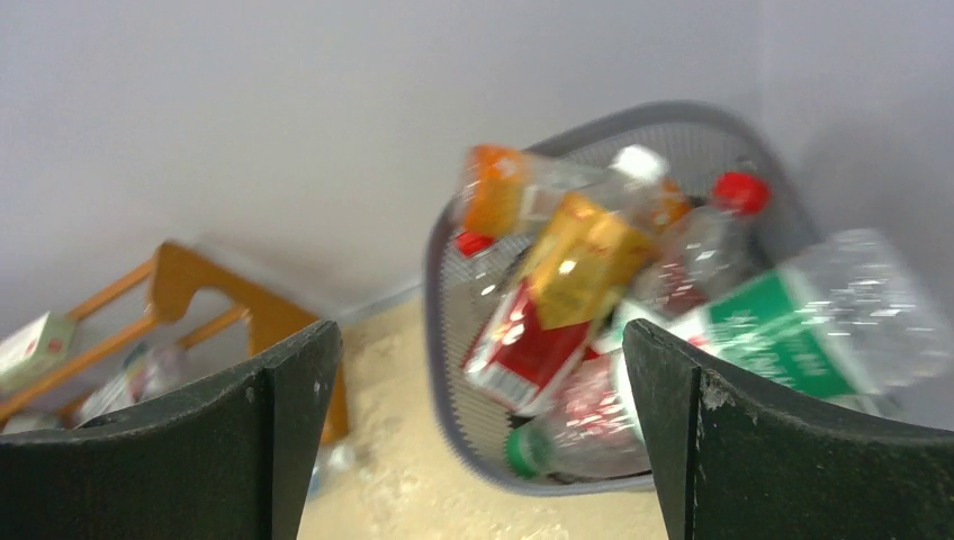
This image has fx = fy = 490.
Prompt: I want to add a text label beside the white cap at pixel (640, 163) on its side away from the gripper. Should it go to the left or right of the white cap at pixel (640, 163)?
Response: right

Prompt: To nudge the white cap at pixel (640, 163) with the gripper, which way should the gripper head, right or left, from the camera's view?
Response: right

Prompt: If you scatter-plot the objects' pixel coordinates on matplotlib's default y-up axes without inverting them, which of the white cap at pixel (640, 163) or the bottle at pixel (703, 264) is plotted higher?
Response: the bottle

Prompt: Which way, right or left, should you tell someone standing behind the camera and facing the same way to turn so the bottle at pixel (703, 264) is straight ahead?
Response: right

